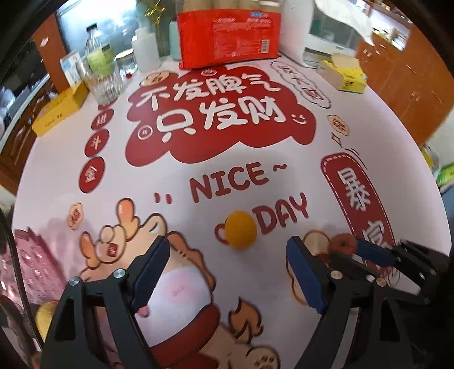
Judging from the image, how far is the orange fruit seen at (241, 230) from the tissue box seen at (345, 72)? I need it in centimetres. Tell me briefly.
Somewhere around 48.8 centimeters.
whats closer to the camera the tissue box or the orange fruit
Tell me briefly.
That would be the orange fruit.
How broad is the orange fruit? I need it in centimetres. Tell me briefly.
It measures about 3.1 centimeters.
